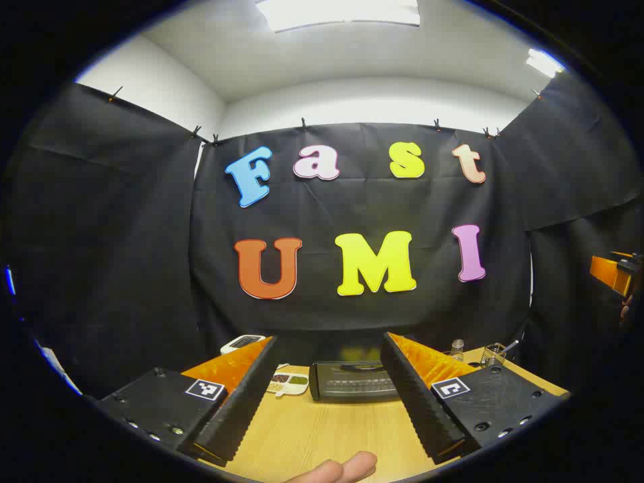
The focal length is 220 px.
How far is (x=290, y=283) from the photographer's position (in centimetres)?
85.6

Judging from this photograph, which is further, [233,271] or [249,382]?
[233,271]

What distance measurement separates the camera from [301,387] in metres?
0.560

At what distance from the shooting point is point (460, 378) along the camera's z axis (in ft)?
0.198

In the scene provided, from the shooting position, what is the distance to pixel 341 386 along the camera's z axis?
44.2cm

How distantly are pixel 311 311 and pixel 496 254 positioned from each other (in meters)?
0.884

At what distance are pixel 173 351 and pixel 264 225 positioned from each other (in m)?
0.759

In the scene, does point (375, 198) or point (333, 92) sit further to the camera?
point (333, 92)

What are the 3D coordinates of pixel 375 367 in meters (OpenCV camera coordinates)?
(0.130, 0.357, 0.438)

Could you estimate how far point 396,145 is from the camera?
0.958 metres

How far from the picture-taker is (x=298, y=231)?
919mm

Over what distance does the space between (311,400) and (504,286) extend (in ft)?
3.111

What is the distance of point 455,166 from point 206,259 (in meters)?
1.289

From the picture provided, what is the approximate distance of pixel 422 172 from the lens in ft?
3.015

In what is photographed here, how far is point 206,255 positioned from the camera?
0.829 meters

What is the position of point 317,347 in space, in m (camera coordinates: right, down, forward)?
(-0.023, 0.502, 0.792)

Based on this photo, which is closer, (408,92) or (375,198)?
(375,198)
